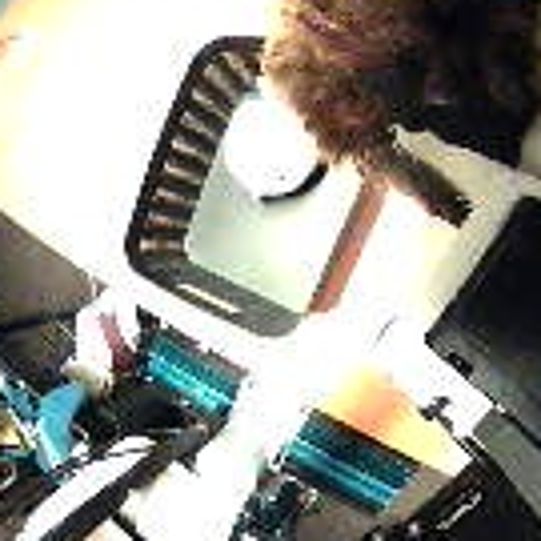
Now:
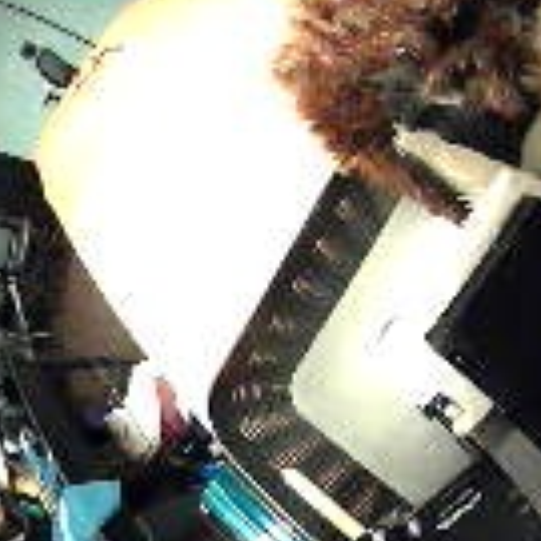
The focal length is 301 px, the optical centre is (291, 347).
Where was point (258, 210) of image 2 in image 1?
[147, 139]
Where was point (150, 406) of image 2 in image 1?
[98, 341]
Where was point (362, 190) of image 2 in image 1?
[199, 106]
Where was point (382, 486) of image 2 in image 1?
[255, 294]
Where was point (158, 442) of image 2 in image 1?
[112, 377]
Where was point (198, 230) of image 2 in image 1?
[107, 165]
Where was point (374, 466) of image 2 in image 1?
[248, 284]
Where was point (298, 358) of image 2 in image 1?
[185, 225]
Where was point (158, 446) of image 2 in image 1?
[113, 382]
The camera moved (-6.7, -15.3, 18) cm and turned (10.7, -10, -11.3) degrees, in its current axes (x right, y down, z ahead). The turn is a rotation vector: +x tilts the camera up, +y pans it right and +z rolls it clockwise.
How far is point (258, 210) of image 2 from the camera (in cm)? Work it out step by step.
Match in image 1: (147, 139)
Lens distortion: too large to triangulate
Depth ≈ 41.7 cm
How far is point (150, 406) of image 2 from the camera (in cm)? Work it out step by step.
Match in image 1: (98, 341)
Lens distortion: too large to triangulate
Depth ≈ 112.9 cm
